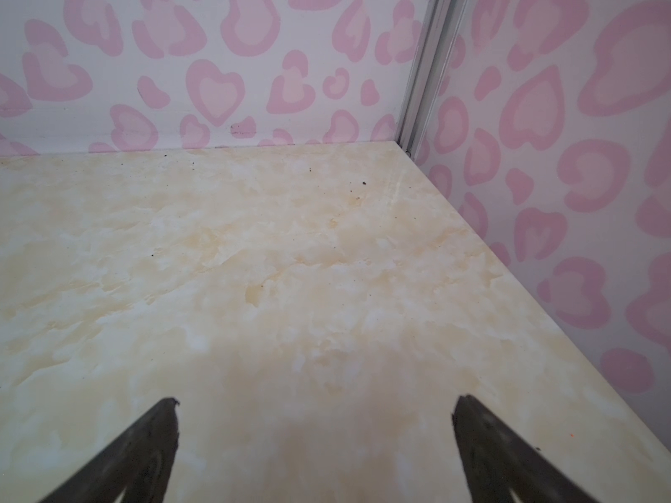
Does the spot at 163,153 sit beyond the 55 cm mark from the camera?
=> nope
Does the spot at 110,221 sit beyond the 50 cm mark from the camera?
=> nope
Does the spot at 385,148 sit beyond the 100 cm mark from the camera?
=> nope
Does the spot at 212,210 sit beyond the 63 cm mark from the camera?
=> nope
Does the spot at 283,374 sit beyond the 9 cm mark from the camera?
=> yep
